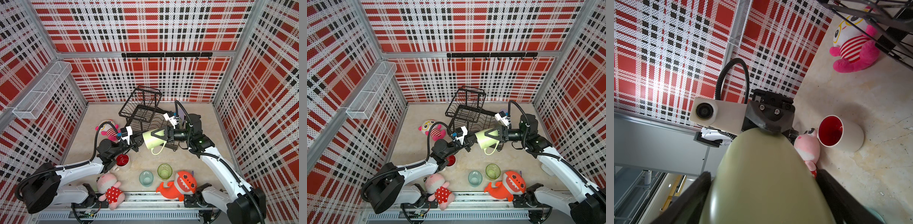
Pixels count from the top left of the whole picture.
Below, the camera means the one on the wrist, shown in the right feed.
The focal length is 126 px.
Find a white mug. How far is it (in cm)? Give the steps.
Position in the image: (850, 135)
Opposite edges: (836, 148), (846, 120)
Size in the image = √((846 − 836)² + (148 − 120)²) = 30 px
Physical size ≈ 7.1 cm
Distance from the camera = focal length × physical size ÷ size in the image = 126 × 7.1 ÷ 30 = 29.8 cm
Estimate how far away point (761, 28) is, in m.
0.637
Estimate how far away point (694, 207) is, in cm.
7.5
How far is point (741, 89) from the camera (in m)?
0.739
